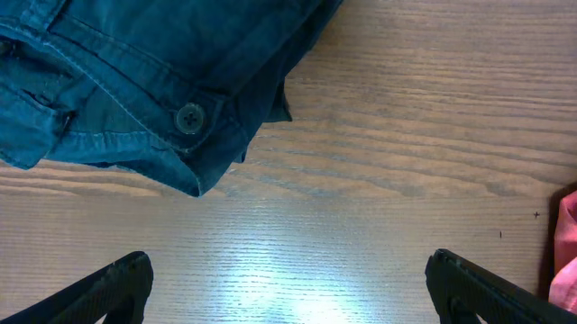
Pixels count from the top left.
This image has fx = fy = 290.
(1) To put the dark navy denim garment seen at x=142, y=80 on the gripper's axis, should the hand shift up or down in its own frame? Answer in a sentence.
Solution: In the tool frame, the vertical direction toward the dark navy denim garment seen at x=142, y=80 is up.
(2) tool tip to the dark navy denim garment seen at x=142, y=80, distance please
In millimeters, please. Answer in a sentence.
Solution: Measured at the fingertips, my distance to the dark navy denim garment is 121 mm.
